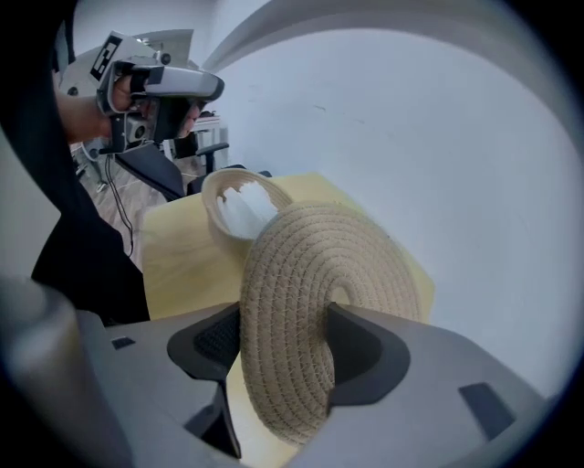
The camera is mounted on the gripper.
Operator: Please report how much more distance separates the camera from the spot at 280,142 than from the spot at 214,260. In mm, please. Digits only.
Robot: 421
Operator: what is distance of the spot at 202,305 to the camera
In mm, please. Digits only.
Robot: 177
Operator: Pick the farther one: the spot at 326,122 or the spot at 184,275.
Robot: spot at 326,122
Operator: What distance separates the spot at 207,251 from the camera (mm)? Digits only.
Robot: 233
Operator: what's the real distance the spot at 280,142 to the spot at 214,260
In mm, please. Digits only.
Robot: 680
Operator: Estimate depth: the spot at 179,245. In mm, please. Digits only.
Robot: 225
Operator: dist the spot at 202,305 to the spot at 326,122 (mm)? Digits only.
Robot: 634
